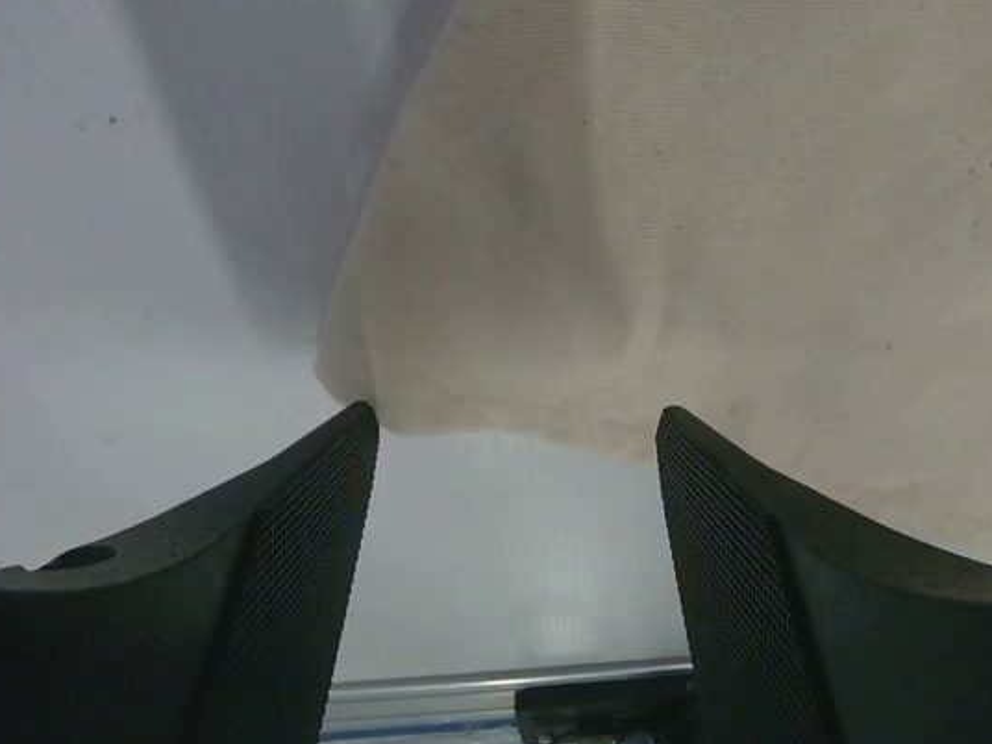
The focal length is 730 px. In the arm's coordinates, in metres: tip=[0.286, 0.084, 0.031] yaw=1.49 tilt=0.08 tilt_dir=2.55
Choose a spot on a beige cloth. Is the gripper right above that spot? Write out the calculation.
Beige cloth: pixel (744, 154)
Where the gripper would land: (513, 357)
Offset right in the image ≈ 0.041 m
Offset up in the image ≈ 0.053 m
Image right, in the arm's axes = (cos(yaw), sin(yaw)) = (cos(1.49), sin(1.49)) = (0.081, 0.997)
Image up, in the arm's axes = (-sin(yaw), cos(yaw)) = (-0.997, 0.081)
Move = offset right × image right + offset up × image up = 0.041 × (0.081, 0.997) + 0.053 × (-0.997, 0.081) = (-0.050, 0.045) m
Goal = tip + move = (0.286, 0.084) + (-0.050, 0.045) = (0.236, 0.129) m
Distance to move = √((-0.050)² + 0.045²) = 0.067 m
Lined up (within 0.02 m)? 0.067 ≥ 0.02, so no
